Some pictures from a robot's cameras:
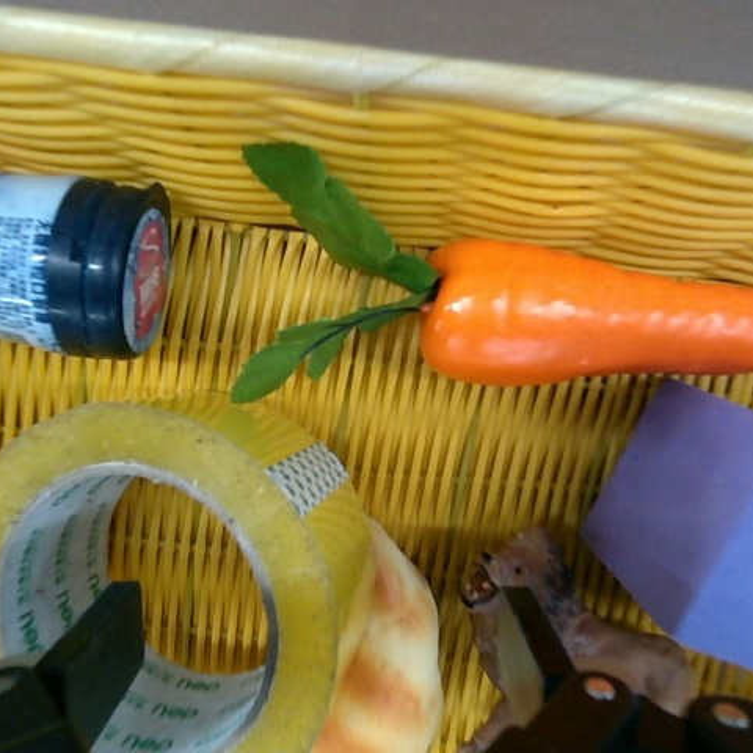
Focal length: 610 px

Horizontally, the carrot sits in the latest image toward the right.
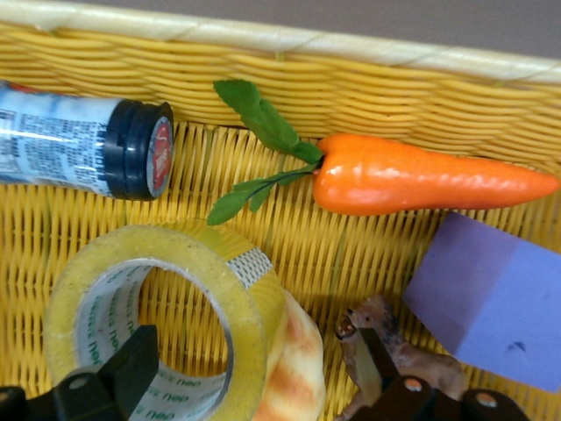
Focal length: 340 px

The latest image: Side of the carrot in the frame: right.
